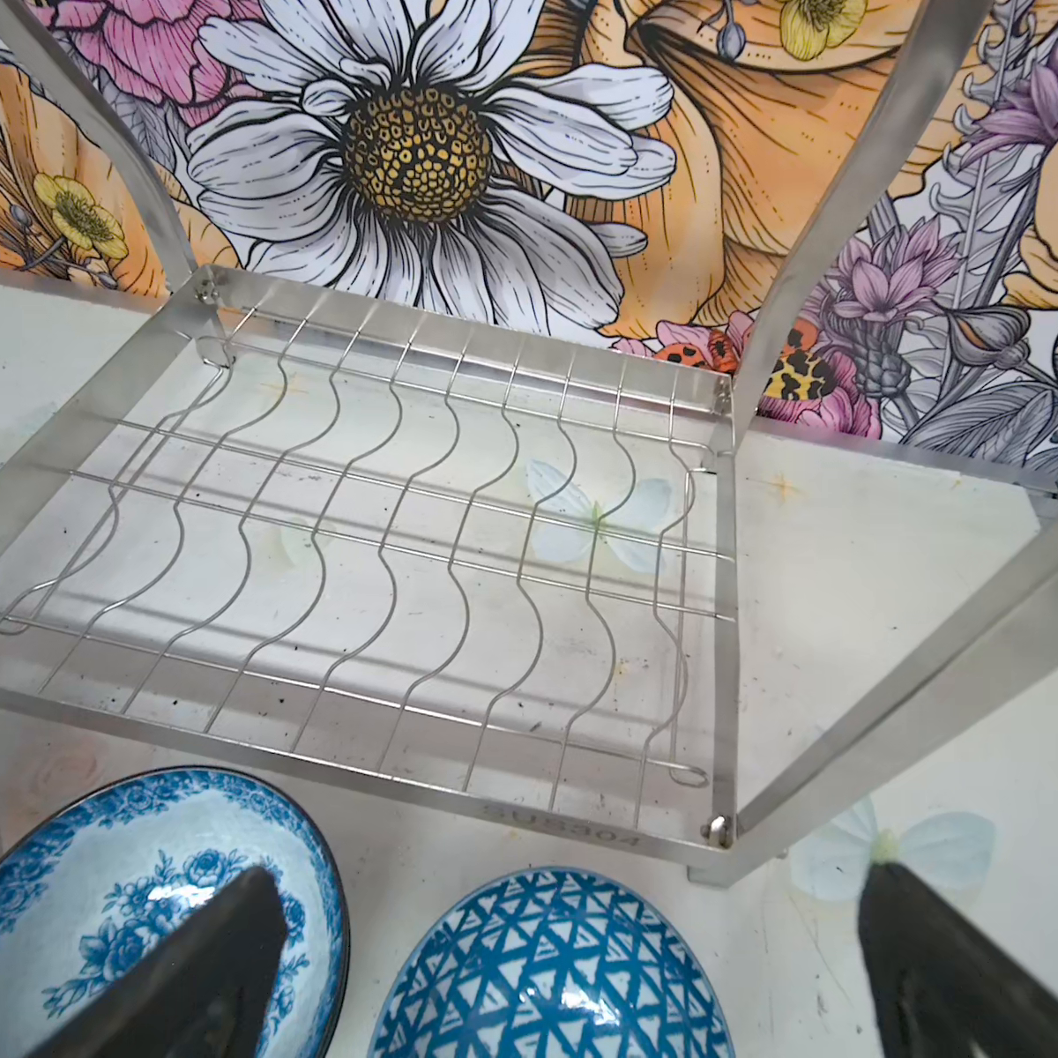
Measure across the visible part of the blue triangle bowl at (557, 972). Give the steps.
Real size ≈ 9.9 cm
Edge pixels: (406, 962), (698, 962)
Size in the image = 698 - 406 = 292 px
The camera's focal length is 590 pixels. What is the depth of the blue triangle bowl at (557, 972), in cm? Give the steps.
Depth = focal length · real size / size in the image = 590 · 9.9 / 292 = 20.0 cm
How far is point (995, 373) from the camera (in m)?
0.456
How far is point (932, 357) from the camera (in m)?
0.454
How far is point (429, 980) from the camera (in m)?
0.200
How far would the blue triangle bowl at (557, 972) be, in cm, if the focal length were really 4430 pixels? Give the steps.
Depth = focal length · real size / size in the image = 4430 · 9.9 / 292 = 150.2 cm
